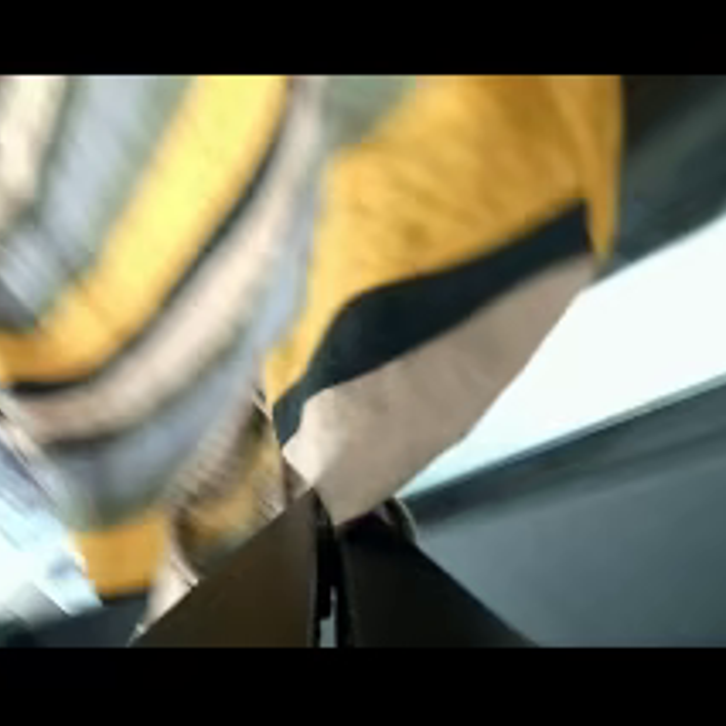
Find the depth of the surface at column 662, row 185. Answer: around 21.9 cm
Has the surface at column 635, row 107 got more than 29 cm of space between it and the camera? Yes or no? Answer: no
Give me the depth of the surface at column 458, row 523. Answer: around 31.8 cm
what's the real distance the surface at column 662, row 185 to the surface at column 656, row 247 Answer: around 1.9 cm
